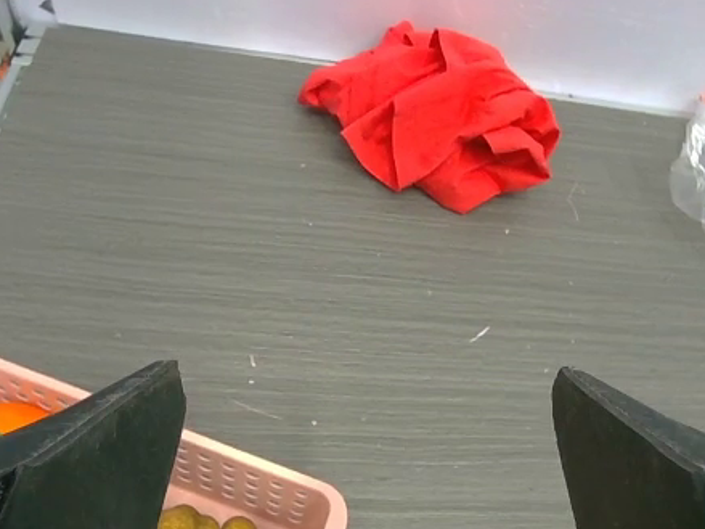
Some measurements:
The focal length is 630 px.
Need the farther of the point at [517, 92] and the point at [644, 521] from the camera. Tell me briefly. The point at [517, 92], I'd say.
How far back from the lens is the point at [545, 208]? [metres] A rough figure will do. Tell me briefly. About 0.62 m.
I need to know if the point at [166, 266] is closer than 1 m to the camera. (yes/no) Yes
nearer the camera? the point at [572, 196] or the point at [198, 227]
Tell me briefly. The point at [198, 227], I think.
